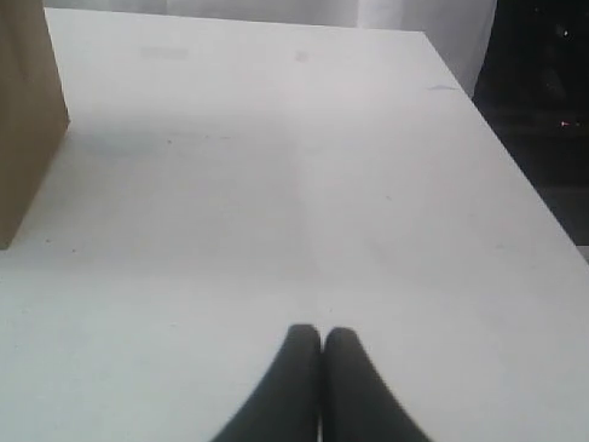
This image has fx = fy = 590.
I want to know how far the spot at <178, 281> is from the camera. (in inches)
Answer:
approximately 14.0 inches
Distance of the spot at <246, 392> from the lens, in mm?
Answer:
approximately 299 millimetres
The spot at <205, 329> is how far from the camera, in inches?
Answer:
approximately 12.9 inches
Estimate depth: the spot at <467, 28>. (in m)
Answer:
approximately 0.812 metres
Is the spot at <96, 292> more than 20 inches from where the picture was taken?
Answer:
nope
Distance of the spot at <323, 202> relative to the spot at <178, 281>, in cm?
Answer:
approximately 12.6 centimetres
